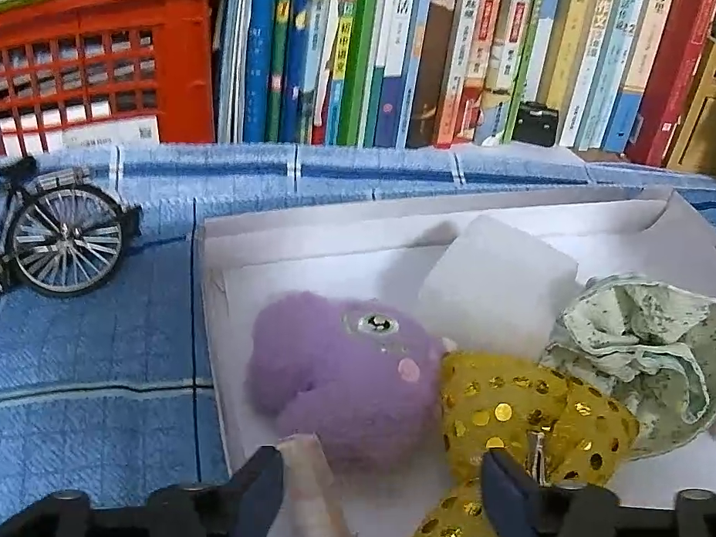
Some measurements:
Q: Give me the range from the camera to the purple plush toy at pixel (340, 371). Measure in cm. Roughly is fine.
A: About 21cm.
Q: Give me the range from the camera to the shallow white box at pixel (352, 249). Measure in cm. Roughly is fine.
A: About 29cm.
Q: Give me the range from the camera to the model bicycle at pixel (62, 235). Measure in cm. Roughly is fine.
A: About 27cm.
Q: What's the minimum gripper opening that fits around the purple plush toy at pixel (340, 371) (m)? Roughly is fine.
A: About 0.07m.
